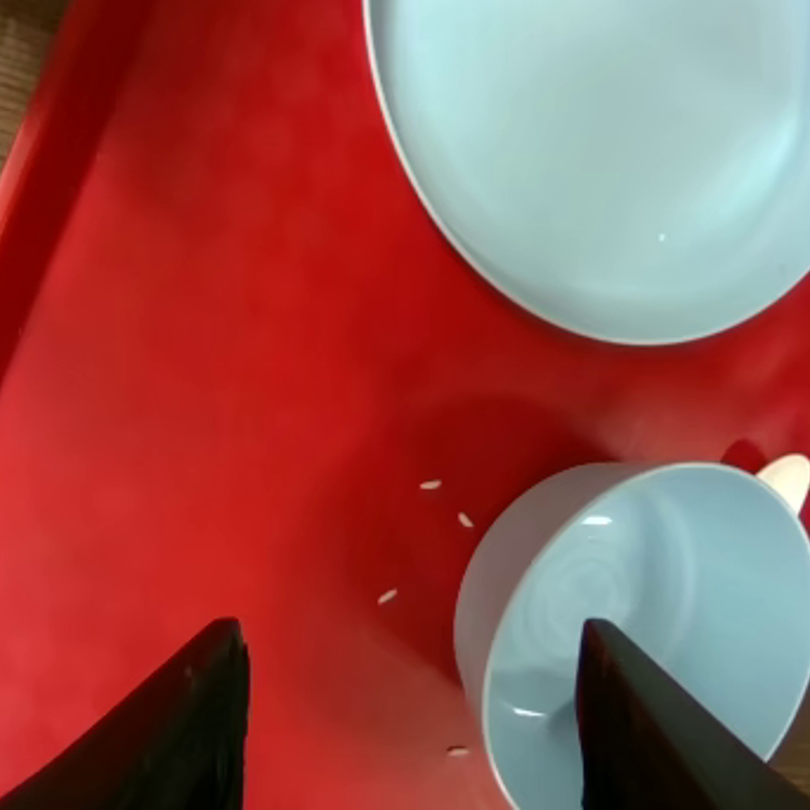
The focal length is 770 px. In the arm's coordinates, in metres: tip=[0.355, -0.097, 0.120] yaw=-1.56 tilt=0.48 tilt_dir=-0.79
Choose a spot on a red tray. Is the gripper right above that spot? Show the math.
Red tray: pixel (232, 357)
Going straight down, the gripper lands at: (253, 452)
Gap right in the picture ≈ -0.006 m
Gap up in the picture ≈ 0.027 m
Picture right, in the arm's axes = (cos(yaw), sin(yaw)) = (cos(-1.56), sin(-1.56)) = (0.011, -1.000)
Picture up, in the arm's axes = (-sin(yaw), cos(yaw)) = (1.000, 0.011)
Move = gap right * picture right + gap up * picture up = -0.006 * (0.011, -1.000) + 0.027 * (1.000, 0.011) = (0.027, 0.006) m
Goal = tip + move = (0.355, -0.097) + (0.027, 0.006) = (0.382, -0.091) m
Distance to move = sqrt(0.027^2 + 0.006^2) = 0.028 m
Lined up (within 0.02 m)? 0.028 >= 0.02, so no
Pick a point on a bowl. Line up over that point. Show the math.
Bowl: pixel (657, 549)
Going straight down, the gripper lands at: (253, 452)
Gap right in the picture ≈ 0.138 m
Gap up in the picture ≈ -0.042 m
Picture right, in the arm's axes = (cos(yaw), sin(yaw)) = (cos(-1.56), sin(-1.56)) = (0.011, -1.000)
Picture up, in the arm's axes = (-sin(yaw), cos(yaw)) = (1.000, 0.011)
Move = gap right * picture right + gap up * picture up = 0.138 * (0.011, -1.000) + (-0.042) * (1.000, 0.011) = (-0.040, -0.138) m
Goal = tip + move = (0.355, -0.097) + (-0.040, -0.138) = (0.315, -0.235) m
Distance to move = sqrt((-0.040)^2 + (-0.138)^2) = 0.144 m
Lined up before the move (within 0.02 m)? 0.144 >= 0.02, so no
